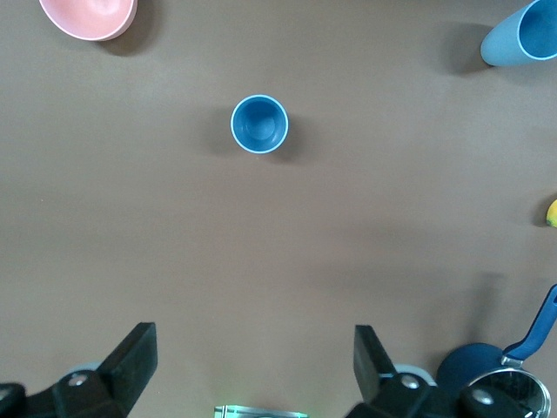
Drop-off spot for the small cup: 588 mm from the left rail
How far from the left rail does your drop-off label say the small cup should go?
The label says it should go 588 mm from the left rail.
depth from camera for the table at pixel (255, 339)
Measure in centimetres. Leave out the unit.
66.0
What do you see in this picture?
Two dark gripper fingers reach over a plain greyish-beige surface holding a pink bowl, two blue cups, a pot with a blue handle and part of a small yellow object.
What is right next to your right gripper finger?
A pot with a blue handle
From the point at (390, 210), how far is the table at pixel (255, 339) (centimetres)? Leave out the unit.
35.7
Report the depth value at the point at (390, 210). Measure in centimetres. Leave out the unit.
59.9
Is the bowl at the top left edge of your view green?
No, that bowl is pink.
